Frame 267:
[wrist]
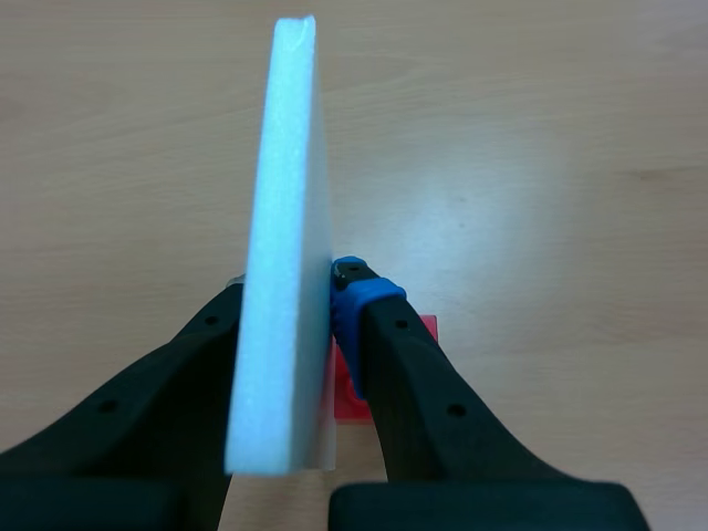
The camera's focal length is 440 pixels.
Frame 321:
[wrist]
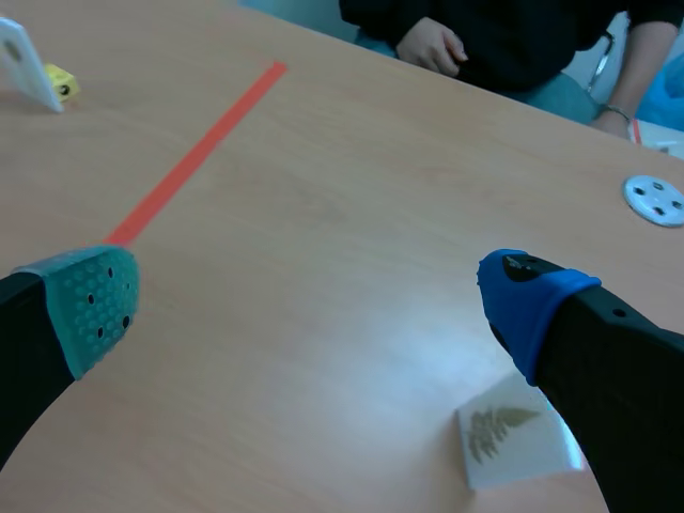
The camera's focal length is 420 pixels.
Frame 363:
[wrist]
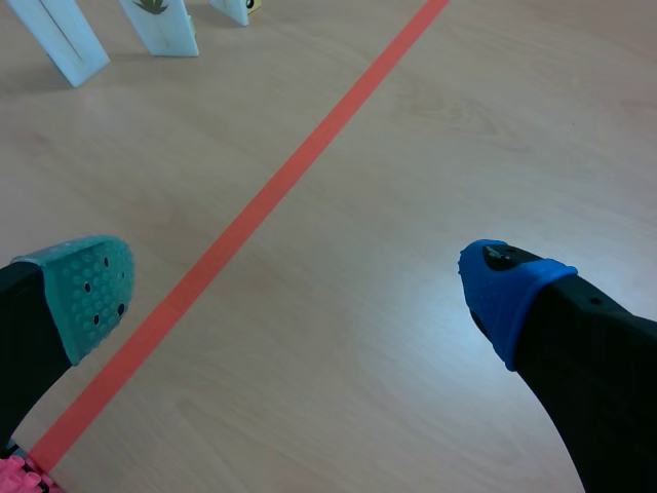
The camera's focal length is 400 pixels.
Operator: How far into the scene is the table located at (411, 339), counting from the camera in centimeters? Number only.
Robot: 28.7
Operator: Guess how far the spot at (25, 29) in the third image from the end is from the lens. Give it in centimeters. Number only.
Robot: 26.0
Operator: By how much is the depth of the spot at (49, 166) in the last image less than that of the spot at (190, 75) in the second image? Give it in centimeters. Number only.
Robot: 14.0
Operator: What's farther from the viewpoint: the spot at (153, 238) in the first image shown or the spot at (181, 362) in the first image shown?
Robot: spot at (153, 238) in the first image shown
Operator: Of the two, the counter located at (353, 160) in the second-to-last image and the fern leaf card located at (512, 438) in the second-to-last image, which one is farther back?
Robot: counter
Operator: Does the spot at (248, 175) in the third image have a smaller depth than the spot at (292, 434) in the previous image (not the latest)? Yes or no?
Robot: no
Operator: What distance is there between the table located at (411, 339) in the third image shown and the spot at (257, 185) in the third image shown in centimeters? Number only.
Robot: 17.8
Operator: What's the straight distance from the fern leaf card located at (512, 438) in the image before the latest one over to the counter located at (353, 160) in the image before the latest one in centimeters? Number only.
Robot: 30.6
